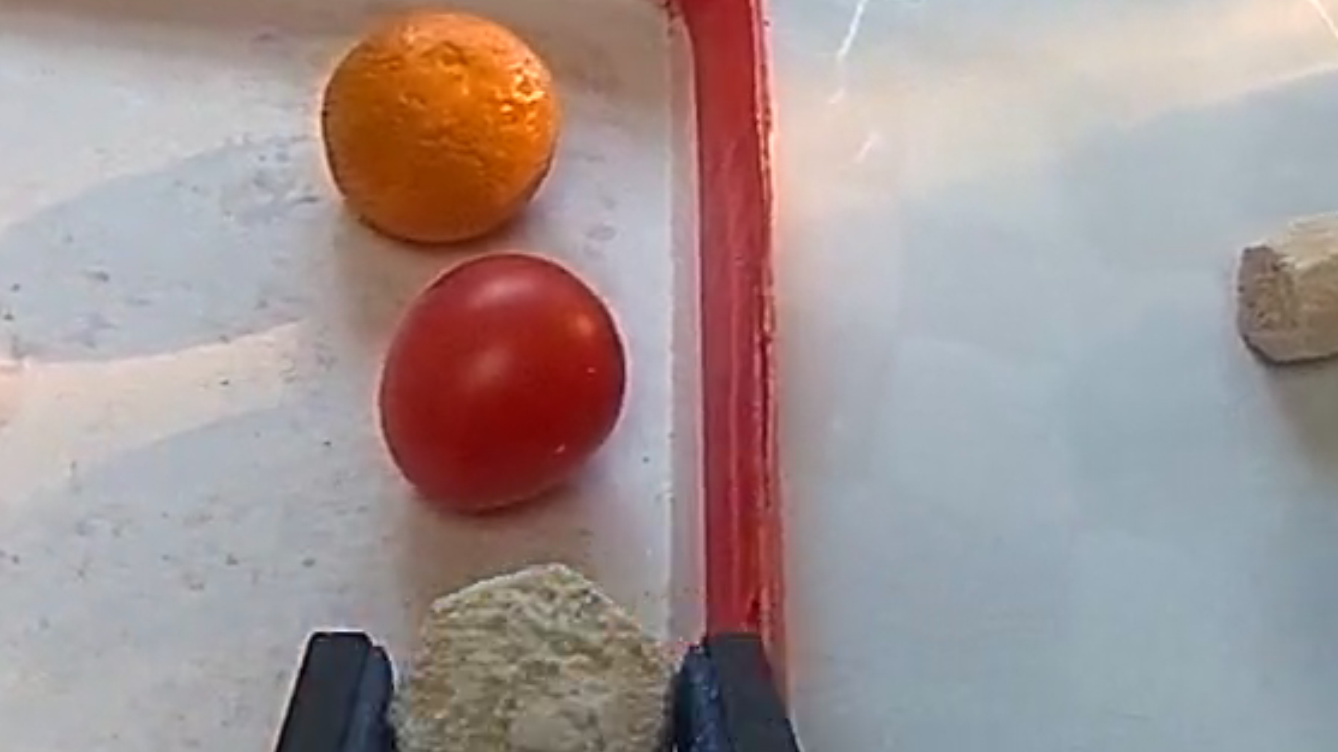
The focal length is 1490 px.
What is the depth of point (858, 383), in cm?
22.5
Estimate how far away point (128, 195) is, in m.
0.226
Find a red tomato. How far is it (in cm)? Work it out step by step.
Pixel: (503, 383)
Edges: (404, 476), (589, 291)
Span in the image = √((589 - 404)² + (476 - 291)²) = 262 px
Physical span ≈ 3.4 cm
Distance = focal length · physical span / span in the image = 1490 · 3.4 / 262 = 19.3 cm
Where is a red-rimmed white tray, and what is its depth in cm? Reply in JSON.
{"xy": [34, 481], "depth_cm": 19.4}
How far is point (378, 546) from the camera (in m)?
0.196
